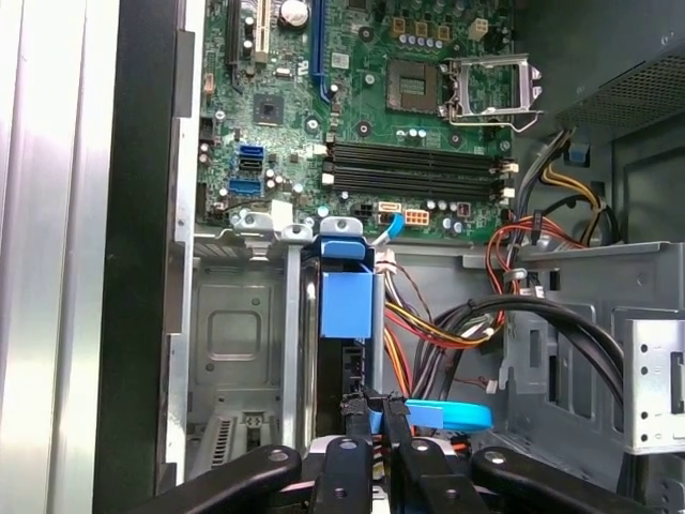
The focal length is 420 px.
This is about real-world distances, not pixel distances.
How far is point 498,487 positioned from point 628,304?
18.5 centimetres

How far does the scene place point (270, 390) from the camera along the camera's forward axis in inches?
12.46

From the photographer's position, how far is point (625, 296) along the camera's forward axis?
0.237 m

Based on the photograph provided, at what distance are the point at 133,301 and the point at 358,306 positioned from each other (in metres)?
0.083

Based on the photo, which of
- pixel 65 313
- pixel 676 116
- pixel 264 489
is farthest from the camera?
pixel 676 116

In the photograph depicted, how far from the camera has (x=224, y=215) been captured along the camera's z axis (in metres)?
0.295

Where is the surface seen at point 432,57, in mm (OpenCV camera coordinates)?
(73, -166, 341)

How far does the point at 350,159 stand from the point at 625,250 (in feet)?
0.611

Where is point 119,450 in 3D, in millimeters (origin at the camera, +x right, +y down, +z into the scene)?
(-72, 61, 136)

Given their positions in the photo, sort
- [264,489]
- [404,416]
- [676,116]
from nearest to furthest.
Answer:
[264,489] < [404,416] < [676,116]

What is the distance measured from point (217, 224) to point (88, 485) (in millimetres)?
203

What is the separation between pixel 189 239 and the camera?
0.151 metres

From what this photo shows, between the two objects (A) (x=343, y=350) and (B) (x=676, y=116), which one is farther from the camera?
(B) (x=676, y=116)

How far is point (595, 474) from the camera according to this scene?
0.835 feet

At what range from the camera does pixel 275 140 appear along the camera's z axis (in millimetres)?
312

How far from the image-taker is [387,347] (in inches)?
10.58

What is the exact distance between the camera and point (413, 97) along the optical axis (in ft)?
1.097

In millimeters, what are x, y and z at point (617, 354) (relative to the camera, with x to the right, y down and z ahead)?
(148, 50, 225)

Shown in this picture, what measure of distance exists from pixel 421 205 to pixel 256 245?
0.159 metres

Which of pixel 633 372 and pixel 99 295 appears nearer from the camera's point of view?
pixel 633 372

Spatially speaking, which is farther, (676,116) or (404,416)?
(676,116)

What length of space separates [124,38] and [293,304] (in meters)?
0.112

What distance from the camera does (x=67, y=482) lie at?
28.9 cm
